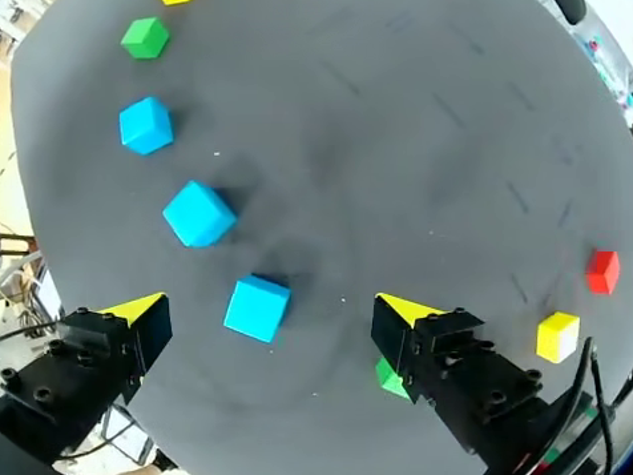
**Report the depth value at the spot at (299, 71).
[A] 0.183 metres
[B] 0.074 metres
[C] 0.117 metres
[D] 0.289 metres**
[A] 0.183 metres

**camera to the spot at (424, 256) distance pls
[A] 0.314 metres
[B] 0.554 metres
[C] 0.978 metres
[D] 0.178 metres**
[D] 0.178 metres

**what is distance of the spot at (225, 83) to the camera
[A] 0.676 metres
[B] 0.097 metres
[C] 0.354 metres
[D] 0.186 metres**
[D] 0.186 metres

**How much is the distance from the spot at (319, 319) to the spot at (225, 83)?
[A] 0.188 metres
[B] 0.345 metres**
[A] 0.188 metres

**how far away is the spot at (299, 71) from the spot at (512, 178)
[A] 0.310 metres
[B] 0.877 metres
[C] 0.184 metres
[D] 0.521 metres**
[C] 0.184 metres

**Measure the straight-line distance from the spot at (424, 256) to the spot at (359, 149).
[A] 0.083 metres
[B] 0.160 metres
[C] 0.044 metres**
[A] 0.083 metres

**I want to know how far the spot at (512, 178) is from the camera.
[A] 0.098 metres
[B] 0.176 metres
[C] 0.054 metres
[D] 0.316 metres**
[B] 0.176 metres

